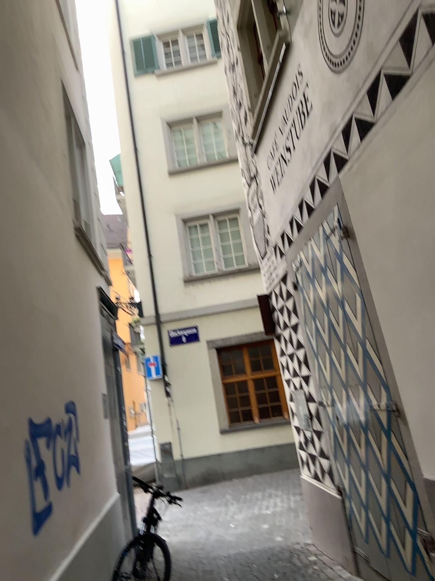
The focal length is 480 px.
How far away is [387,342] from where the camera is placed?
2.88 m

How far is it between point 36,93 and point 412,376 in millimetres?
3730

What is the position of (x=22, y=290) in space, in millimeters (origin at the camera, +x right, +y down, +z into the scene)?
(-1144, 10, 2830)

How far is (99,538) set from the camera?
4.38 meters

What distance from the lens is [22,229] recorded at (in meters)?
3.04

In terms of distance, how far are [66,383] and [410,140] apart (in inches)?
118

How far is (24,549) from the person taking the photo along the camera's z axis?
2.30 m

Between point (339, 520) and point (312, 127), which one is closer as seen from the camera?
point (312, 127)

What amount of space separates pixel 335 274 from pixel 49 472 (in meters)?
2.33

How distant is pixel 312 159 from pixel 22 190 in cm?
203

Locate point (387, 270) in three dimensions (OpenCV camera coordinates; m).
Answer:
(0.96, -0.11, 2.73)

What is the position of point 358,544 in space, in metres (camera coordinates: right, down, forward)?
(1.12, 2.06, 3.90)

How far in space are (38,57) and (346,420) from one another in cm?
424

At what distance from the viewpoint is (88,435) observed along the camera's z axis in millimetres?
4508

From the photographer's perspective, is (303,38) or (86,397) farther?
(86,397)

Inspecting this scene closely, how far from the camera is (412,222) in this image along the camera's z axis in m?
2.39

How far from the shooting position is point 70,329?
4.38 meters

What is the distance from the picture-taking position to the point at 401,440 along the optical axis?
2.88 meters

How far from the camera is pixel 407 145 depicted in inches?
91.8

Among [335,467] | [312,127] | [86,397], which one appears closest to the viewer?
[312,127]

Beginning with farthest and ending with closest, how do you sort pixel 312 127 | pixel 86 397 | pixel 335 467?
pixel 86 397 → pixel 335 467 → pixel 312 127

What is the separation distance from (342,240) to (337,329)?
0.73 meters
